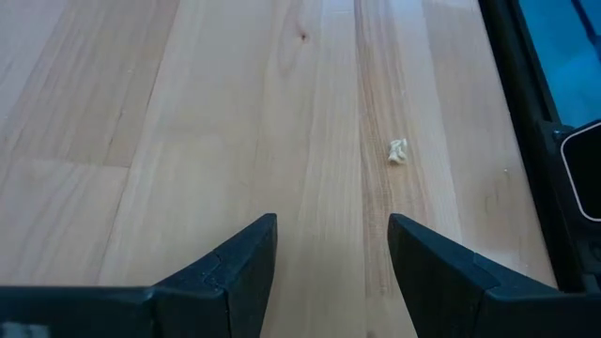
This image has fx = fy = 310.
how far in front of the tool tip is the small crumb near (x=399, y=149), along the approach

About 0.046 m along the axis.

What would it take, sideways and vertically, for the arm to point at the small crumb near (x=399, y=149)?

0.036 m to the right and 0.015 m up in the tool frame.

